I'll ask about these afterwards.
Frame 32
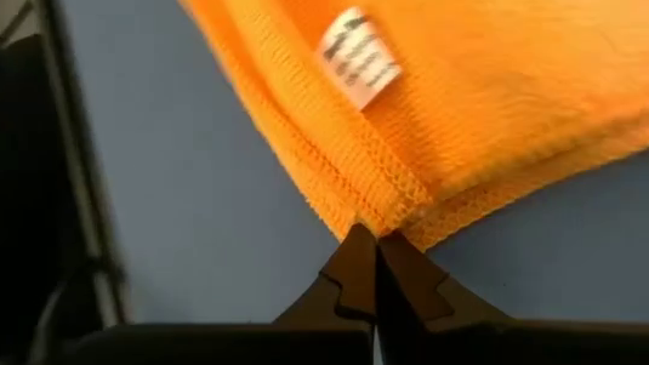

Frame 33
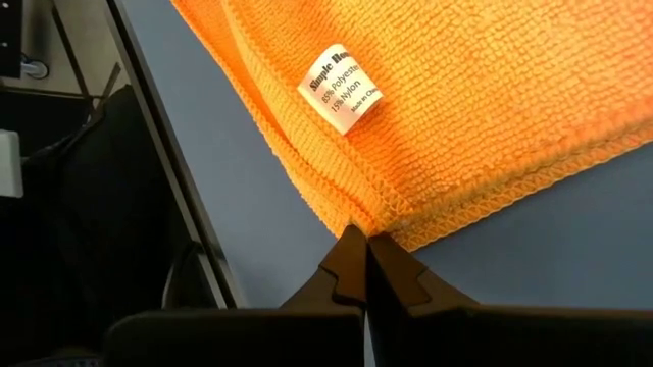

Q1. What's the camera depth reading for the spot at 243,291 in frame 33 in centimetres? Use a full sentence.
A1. The camera sees the spot at 243,291 in frame 33 at a depth of 15.2cm.

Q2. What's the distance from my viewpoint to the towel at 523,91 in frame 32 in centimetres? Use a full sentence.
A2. Relative to the camera, the towel at 523,91 in frame 32 sits at a depth of 9.1cm.

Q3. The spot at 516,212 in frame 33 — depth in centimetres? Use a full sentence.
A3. From where the picture was taken, the spot at 516,212 in frame 33 is about 10.0cm away.

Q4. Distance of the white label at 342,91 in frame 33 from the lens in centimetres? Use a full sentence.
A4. The white label at 342,91 in frame 33 sits 10.6cm from the camera.

